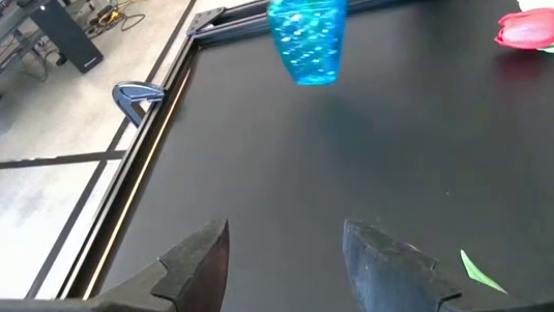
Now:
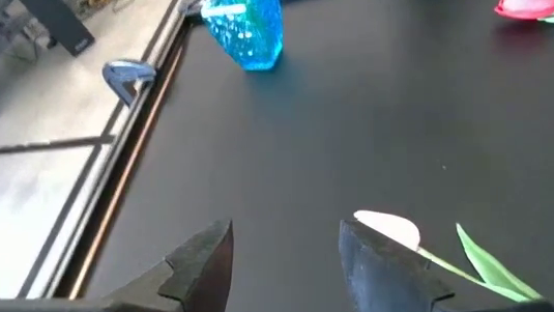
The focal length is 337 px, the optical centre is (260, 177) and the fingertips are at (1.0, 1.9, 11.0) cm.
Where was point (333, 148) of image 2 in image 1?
[340, 166]
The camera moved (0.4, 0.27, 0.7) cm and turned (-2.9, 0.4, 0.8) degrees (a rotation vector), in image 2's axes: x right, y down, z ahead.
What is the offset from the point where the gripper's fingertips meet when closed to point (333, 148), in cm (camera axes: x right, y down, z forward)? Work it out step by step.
Same point in image 1: (340, 166)
Lens distortion: small
Without the rotation = (340, 166) rotated by (2.9, -0.4, -0.8) degrees = (337, 148)
Shift in x = 337 − 333 = 4 px, too small to triangulate
Depth by eye ≈ 31.0 cm
Right of the camera = (x − centre x) × depth ÷ focal length = (333 − 260) × 31.0 ÷ 337 = 6.7 cm
Down from the camera = (y − centre y) × depth ÷ focal length = (148 − 177) × 31.0 ÷ 337 = -2.7 cm
From the fingertips = (right, down, depth) − fingertips = (6.7, -2.7, 31.0) − (1.0, 1.9, 11.0) = (5.7, -4.6, 20.0) cm
Is that point where the fingertips would close? no
